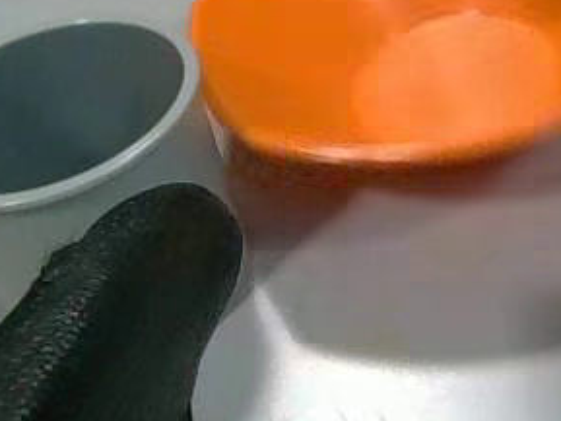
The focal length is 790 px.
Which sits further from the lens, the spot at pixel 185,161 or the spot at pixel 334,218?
spot at pixel 334,218

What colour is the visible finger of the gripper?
Black

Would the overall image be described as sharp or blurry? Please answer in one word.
Blurry

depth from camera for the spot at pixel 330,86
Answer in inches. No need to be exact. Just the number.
13

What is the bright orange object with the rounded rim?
It appears to be a plastic bowl.

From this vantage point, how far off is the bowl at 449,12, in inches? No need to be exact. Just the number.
14

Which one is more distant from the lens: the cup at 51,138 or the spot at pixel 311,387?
cup at 51,138

